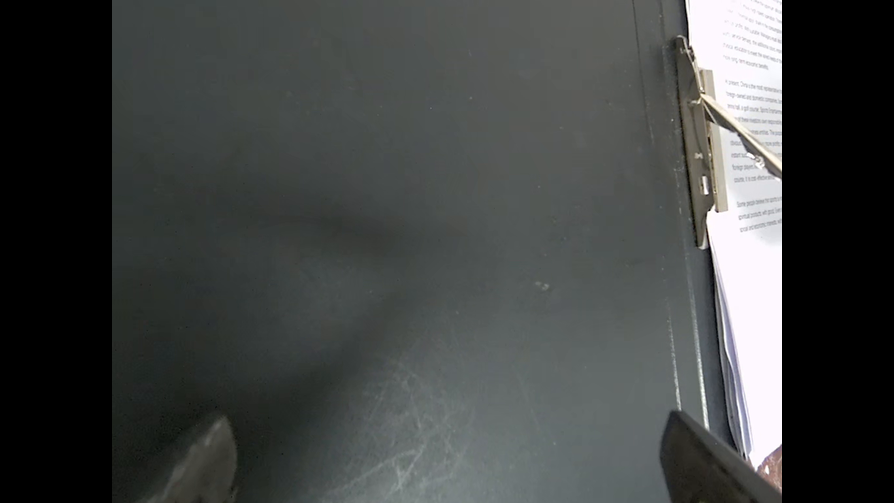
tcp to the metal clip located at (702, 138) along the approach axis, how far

Approximately 144 mm.

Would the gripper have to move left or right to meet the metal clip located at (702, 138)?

Right.

